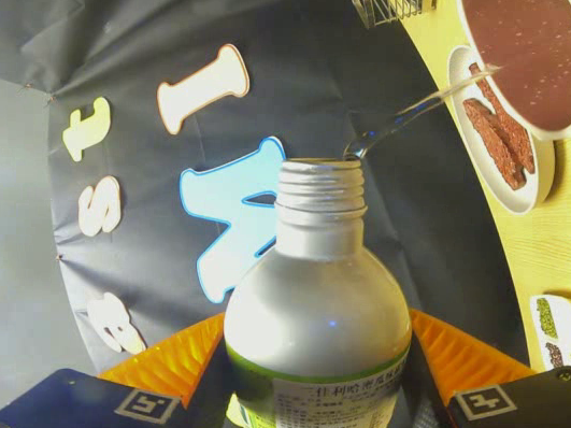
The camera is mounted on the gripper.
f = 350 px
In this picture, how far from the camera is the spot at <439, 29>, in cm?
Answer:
About 41.2 cm
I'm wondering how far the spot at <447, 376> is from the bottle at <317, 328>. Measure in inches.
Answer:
About 1.7 in
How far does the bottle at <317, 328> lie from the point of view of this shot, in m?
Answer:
About 0.094 m
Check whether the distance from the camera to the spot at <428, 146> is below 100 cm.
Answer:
Yes
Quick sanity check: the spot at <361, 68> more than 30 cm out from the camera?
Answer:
Yes
